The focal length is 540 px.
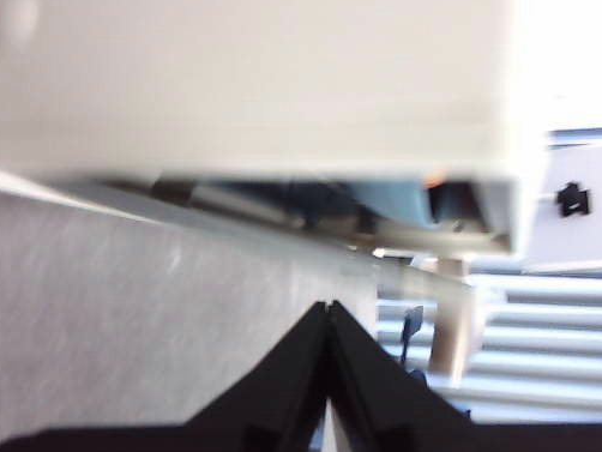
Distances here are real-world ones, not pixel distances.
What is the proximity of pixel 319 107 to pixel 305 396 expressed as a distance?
70 millimetres

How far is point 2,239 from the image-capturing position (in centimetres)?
23.4

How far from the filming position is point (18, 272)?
0.24 meters

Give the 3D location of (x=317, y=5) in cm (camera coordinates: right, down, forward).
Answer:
(0.4, -5.5, 13.5)

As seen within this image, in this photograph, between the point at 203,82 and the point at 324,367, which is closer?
the point at 324,367

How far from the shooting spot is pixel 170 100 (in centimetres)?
14.8

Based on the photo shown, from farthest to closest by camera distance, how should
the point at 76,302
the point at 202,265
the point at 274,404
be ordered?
the point at 202,265, the point at 76,302, the point at 274,404

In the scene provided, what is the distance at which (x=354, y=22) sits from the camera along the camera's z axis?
131 mm

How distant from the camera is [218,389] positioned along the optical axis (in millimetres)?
406

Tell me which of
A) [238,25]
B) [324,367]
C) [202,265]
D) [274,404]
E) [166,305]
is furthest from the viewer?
[202,265]

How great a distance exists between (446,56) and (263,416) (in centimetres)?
8.7

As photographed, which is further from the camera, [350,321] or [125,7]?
[125,7]

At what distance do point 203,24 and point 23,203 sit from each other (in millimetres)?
140

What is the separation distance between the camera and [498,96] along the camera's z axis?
0.12 meters

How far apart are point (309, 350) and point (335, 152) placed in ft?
0.16

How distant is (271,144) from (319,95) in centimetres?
1.7

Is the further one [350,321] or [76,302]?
[76,302]

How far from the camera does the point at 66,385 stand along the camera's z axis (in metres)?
0.27

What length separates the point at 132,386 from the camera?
314 millimetres

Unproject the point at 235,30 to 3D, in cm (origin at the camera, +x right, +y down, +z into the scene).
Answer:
(-1.7, -5.2, 14.3)

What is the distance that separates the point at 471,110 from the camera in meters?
0.12

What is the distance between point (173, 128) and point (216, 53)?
2.3cm

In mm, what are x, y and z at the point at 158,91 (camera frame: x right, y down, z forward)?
(-39, -37, 150)
